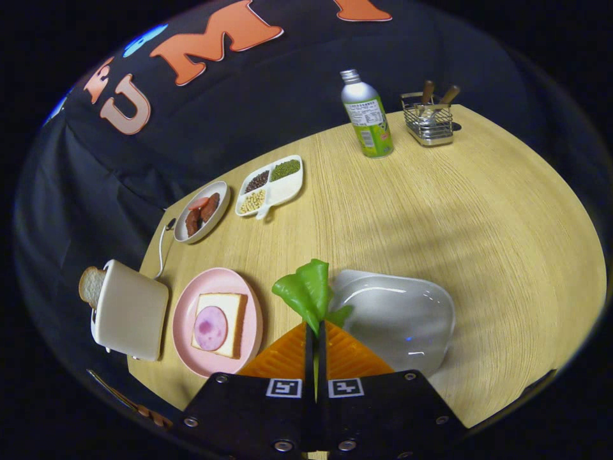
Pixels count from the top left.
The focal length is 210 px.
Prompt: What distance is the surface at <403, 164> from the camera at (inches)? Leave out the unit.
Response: 12.6

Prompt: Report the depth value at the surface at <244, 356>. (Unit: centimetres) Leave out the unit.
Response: 22.1

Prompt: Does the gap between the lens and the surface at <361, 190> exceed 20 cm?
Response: Yes.

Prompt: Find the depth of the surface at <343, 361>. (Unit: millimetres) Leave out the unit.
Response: 85

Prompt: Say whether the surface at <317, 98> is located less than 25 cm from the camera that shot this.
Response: No.

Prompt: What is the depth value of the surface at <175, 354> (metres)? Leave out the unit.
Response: 0.283

